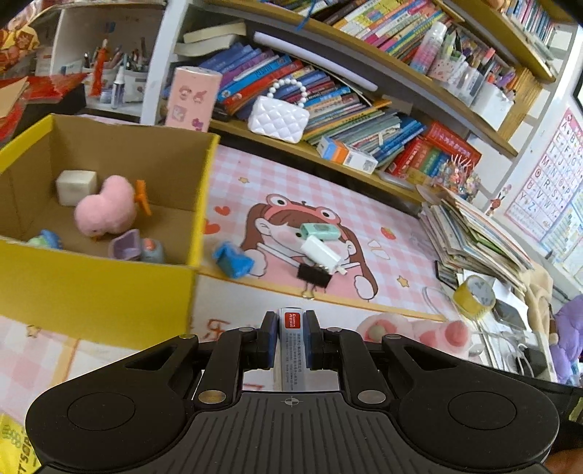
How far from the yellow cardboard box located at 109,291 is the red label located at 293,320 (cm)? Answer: 11.7 cm
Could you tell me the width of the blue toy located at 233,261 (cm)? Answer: 3.2 cm
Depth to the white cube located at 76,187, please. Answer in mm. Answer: 259 mm
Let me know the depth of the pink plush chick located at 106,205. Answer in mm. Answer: 246 mm
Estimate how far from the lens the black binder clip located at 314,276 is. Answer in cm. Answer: 34.8 cm
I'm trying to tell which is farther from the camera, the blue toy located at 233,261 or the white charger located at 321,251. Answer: the white charger
